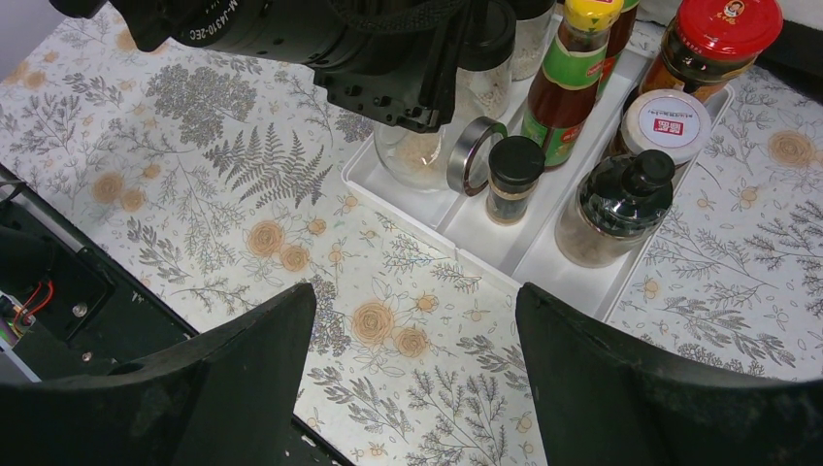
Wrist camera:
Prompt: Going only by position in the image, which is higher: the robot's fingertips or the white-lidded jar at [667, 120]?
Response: In the image, the white-lidded jar at [667, 120] appears higher than the robot's fingertips.

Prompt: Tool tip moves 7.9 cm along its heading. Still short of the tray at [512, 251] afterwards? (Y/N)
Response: Y

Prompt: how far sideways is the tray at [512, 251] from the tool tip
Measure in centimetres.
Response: From here, 9.3 cm right.

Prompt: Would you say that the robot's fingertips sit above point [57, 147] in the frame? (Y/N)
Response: N.

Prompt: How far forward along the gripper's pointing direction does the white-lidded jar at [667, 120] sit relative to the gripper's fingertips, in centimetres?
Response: Approximately 19.0 cm.

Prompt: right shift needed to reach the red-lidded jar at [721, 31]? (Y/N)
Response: Y

